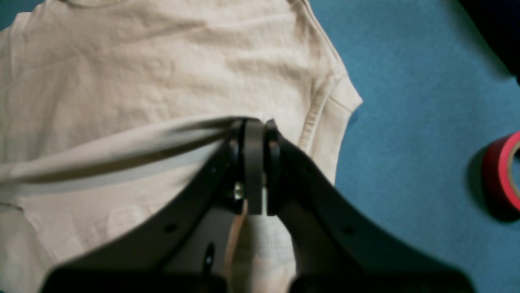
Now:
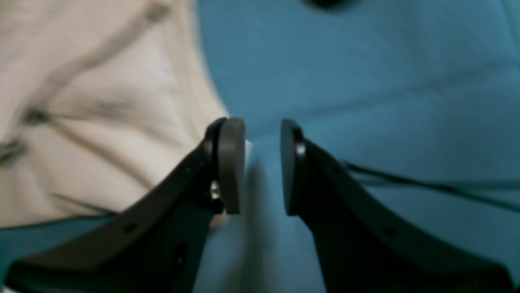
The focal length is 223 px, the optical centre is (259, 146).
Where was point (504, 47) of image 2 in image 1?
out of view
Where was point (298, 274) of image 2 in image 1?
out of view
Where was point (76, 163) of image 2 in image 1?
out of view
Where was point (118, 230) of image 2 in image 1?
on the gripper
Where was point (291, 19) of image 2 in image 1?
[451, 215]
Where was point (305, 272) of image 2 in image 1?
out of view
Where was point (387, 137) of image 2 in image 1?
out of view
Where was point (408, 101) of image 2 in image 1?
out of view
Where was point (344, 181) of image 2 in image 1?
on the gripper
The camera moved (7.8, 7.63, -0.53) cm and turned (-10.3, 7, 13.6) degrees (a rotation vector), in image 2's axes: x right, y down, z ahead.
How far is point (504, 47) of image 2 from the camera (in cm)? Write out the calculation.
In image 1: out of view, so can't triangulate
Depth by eye ≈ 13.9 cm
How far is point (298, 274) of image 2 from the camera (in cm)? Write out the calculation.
In image 1: out of view, so can't triangulate
Depth by eye ≈ 15.6 cm
